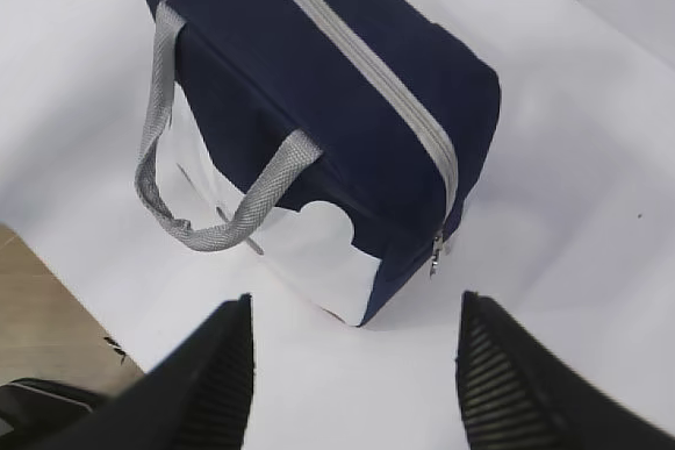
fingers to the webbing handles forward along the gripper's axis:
19.8 cm
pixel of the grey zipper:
(370, 56)
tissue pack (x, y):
not in the image
